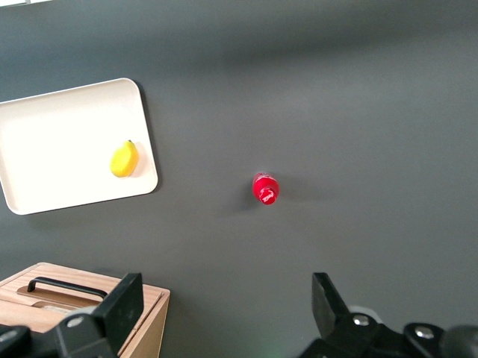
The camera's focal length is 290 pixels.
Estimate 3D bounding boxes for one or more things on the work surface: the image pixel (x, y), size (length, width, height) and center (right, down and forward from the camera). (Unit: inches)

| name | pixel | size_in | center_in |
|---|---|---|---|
| red bottle | [265, 187] | [1.9, 1.9, 6.3] | [2.1, 0.5, 23.4] |

